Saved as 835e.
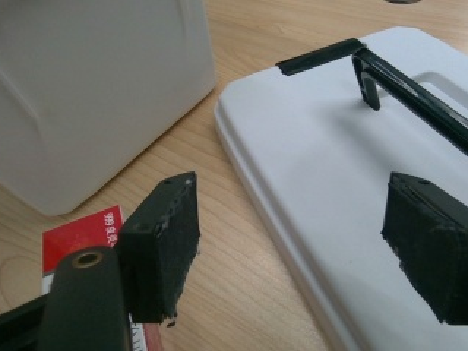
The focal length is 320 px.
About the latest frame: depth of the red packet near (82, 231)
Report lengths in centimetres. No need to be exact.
17 centimetres

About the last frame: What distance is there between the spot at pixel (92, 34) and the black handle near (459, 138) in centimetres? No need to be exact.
17 centimetres

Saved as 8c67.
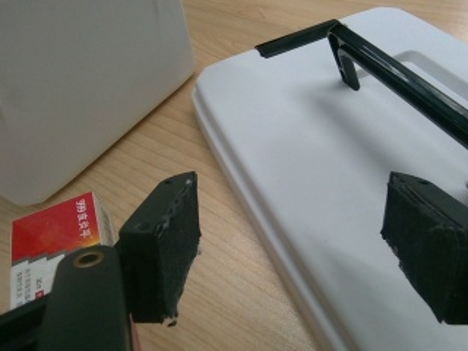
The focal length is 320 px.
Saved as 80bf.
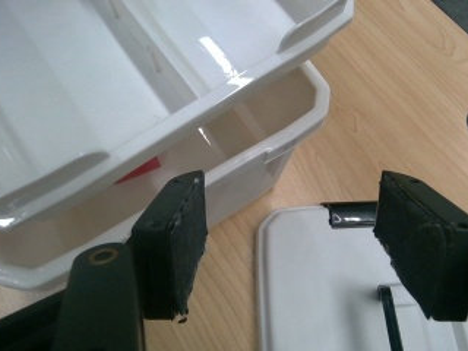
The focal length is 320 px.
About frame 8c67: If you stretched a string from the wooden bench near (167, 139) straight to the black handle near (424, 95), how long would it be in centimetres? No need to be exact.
16 centimetres

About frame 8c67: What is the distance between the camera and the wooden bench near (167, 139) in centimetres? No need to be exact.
22 centimetres

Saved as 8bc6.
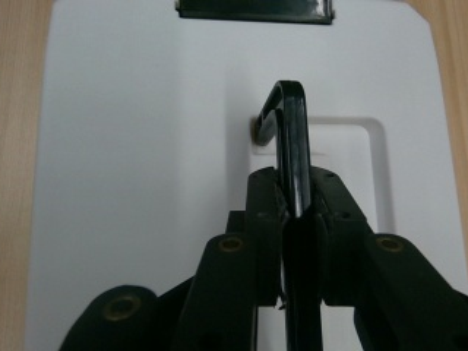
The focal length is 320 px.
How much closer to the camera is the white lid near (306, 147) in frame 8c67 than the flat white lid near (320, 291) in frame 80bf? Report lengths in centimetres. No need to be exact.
6 centimetres

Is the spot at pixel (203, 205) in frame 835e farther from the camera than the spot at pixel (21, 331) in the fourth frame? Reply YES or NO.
NO

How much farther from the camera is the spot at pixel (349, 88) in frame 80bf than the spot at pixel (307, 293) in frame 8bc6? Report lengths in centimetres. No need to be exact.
24 centimetres

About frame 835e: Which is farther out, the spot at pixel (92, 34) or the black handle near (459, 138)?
the spot at pixel (92, 34)

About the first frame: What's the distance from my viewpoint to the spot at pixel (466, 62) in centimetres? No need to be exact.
20 centimetres

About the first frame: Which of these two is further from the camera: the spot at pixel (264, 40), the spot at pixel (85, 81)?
the spot at pixel (264, 40)

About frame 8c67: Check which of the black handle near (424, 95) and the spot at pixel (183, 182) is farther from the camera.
the black handle near (424, 95)

